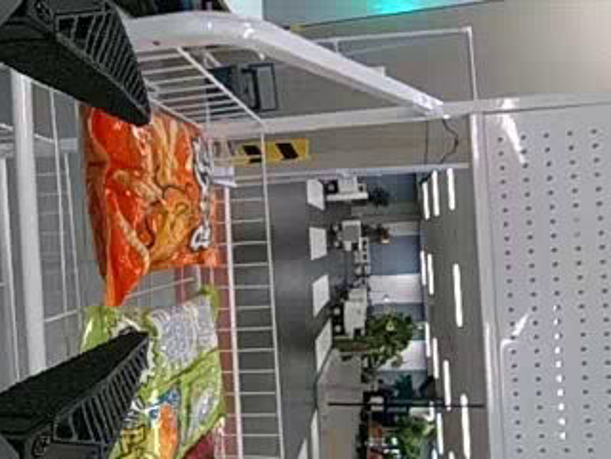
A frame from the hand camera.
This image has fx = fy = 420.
**Question:** Estimate the camera's range to point <564, 303>. I need it in cm.
**Answer:** 46.5

**Question:** Estimate the camera's range to point <545, 102>. I need it in cm.
**Answer:** 46.2

**Question:** Estimate the camera's range to point <176, 249>. I need it in cm.
**Answer:** 38.6

**Question:** Estimate the camera's range to point <159, 318>. I need it in cm.
**Answer:** 34.6

**Question:** Estimate the camera's range to point <100, 113>. I need it in cm.
**Answer:** 28.3

**Question:** Estimate the camera's range to point <484, 69>. I need it in cm.
**Answer:** 198.9

**Question:** how far away is point <161, 18> from the camera in this shot
I need it in cm.
**Answer:** 26.0

